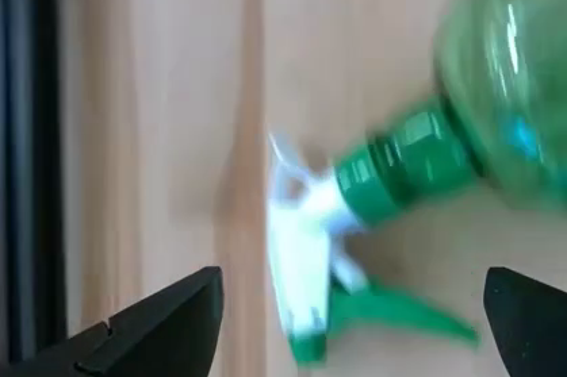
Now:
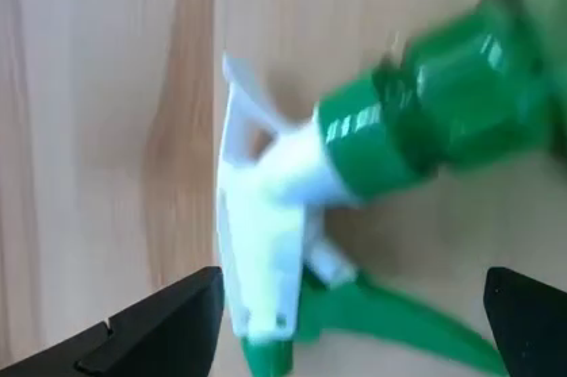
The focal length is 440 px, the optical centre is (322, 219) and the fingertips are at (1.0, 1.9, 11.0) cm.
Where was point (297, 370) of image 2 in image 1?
[330, 360]
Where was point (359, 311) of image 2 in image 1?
[374, 309]
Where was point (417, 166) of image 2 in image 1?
[401, 202]
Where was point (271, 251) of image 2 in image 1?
[306, 267]
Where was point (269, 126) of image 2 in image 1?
[303, 179]
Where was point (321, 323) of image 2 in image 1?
[346, 320]
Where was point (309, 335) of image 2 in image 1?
[338, 330]
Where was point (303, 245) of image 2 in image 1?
[330, 261]
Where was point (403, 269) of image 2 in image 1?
[408, 277]
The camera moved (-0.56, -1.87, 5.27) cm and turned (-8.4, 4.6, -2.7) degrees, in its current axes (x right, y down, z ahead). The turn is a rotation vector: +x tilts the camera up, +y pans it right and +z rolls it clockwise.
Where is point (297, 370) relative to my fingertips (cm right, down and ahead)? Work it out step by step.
In image 1: (330, 360)
Lens distortion: small
With the camera's turn undone = (330, 360) rotated by (8.4, -4.6, 2.7) degrees = (290, 291)
Shift in y = 291 - 370 = -79 px
Pixels from centre = 291 - 219 = 72 px
Depth = (focal length * move down - pixels from centre * move ahead) / shift = (440 * (-1.87) - 72 * 5.27) / (-79) = (-822.8 - 379.44) / (-79) = -1202.24 / (-79) = 15.2 cm
Right of the camera = (x - centre x) * depth / focal length = (297 - 322) * 15.2 / 440 = -0.9 cm
Down from the camera = (y - centre y) * depth / focal length = (370 - 219) * 15.2 / 440 = 5.2 cm
From the fingertips = (right, down, depth) - fingertips = (-0.9, 5.2, 15.2) - (1.0, 1.9, 11.0) = (-1.9, 3.3, 4.2) cm
Is that point where the fingertips would close? no
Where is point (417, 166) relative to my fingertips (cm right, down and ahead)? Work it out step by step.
In image 1: (401, 202)
Lens distortion: small
With the camera's turn undone = (401, 202) rotated by (8.4, -4.6, 2.7) degrees = (368, 140)
Shift in x = 368 - 417 = -49 px
Pixels from centre = 368 - 322 = 46 px
Depth = (focal length * move right - pixels from centre * move ahead) / shift = (440 * (-0.56) - 46 * 5.27) / (-49) = (-246.4 - 242.42) / (-49) = -488.82 / (-49) = 10.0 cm
Right of the camera = (x - centre x) * depth / focal length = (417 - 322) * 10.0 / 440 = 2.2 cm
Down from the camera = (y - centre y) * depth / focal length = (166 - 219) * 10.0 / 440 = -1.2 cm
From the fingertips = (right, down, depth) - fingertips = (2.2, -1.2, 10.0) - (1.0, 1.9, 11.0) = (1.2, -3.1, -1.0) cm
Is that point where the fingertips would close? no
